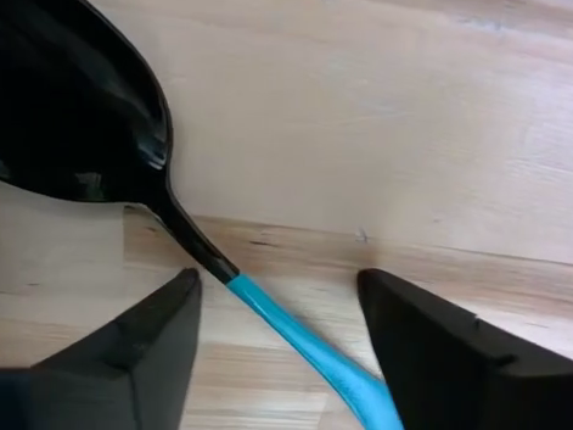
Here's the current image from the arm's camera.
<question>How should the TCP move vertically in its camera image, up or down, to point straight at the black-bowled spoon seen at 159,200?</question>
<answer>Up</answer>
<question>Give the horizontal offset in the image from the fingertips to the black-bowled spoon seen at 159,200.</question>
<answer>Left by 3.1 centimeters</answer>
